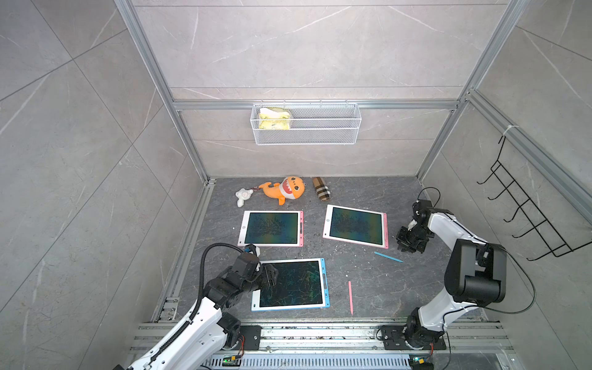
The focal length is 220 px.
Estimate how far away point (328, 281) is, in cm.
87.2
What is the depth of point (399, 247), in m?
0.872
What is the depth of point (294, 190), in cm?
107.6
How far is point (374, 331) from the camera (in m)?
0.767
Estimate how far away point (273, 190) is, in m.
1.111
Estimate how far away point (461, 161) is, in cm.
96.0
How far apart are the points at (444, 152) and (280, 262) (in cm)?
93.5
